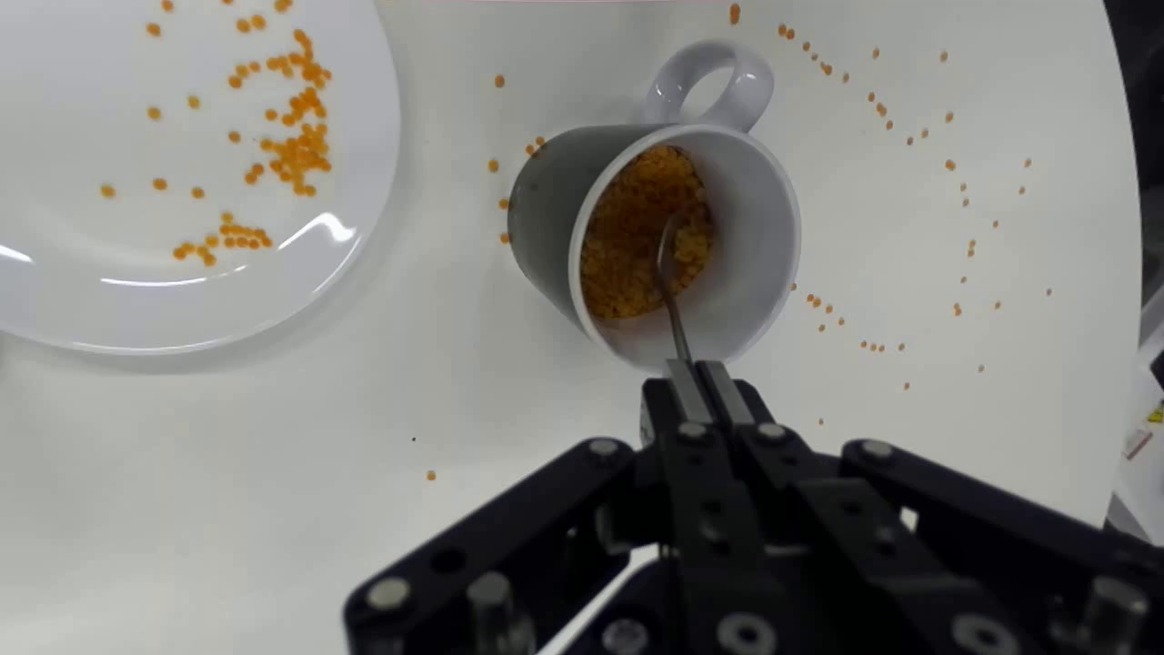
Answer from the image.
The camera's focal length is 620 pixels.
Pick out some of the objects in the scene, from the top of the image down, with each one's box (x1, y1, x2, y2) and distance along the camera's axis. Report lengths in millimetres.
white plate: [0, 0, 400, 354], 228 mm
white mug: [508, 40, 800, 372], 242 mm

